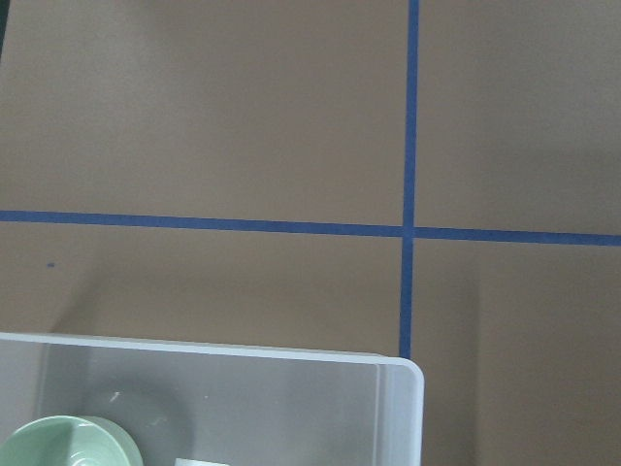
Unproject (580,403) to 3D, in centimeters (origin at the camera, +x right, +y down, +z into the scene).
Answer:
(22.5, 14.0, 37.4)

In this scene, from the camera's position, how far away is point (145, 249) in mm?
402

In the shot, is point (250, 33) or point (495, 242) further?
point (250, 33)

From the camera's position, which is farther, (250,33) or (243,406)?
(250,33)

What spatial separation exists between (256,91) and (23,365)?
316 mm

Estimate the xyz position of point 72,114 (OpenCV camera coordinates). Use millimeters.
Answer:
(-223, -113, 421)

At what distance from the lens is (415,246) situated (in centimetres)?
39.6

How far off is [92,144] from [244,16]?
0.609 feet

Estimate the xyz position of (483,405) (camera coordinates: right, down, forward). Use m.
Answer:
(0.144, 0.142, 0.376)

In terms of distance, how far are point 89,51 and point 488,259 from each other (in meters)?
0.42

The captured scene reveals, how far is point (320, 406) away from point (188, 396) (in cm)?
11.2

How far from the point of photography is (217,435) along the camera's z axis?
1.239 feet

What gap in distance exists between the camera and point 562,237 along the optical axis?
15.49 inches

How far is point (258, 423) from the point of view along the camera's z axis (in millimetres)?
378

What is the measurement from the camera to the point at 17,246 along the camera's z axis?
405 millimetres

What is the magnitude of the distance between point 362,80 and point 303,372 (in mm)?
267

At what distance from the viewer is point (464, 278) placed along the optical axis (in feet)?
1.28

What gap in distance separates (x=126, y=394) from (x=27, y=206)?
19.3 cm

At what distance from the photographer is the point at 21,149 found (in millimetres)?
418

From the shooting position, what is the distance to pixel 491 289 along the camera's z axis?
38.9cm

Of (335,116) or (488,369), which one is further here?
(335,116)
